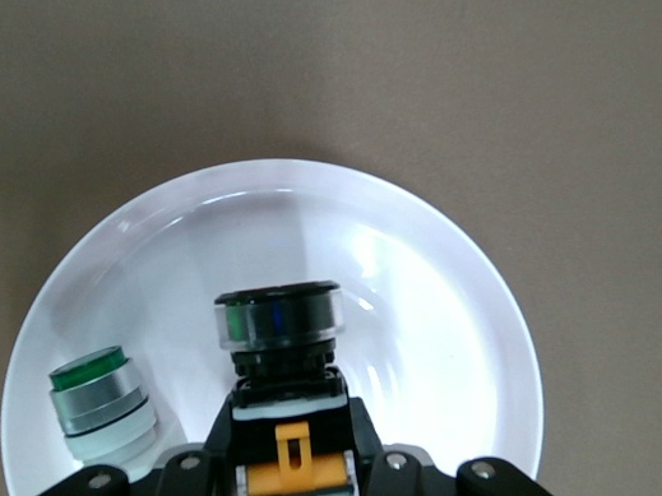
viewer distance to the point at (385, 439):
18.2 cm
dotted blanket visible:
no
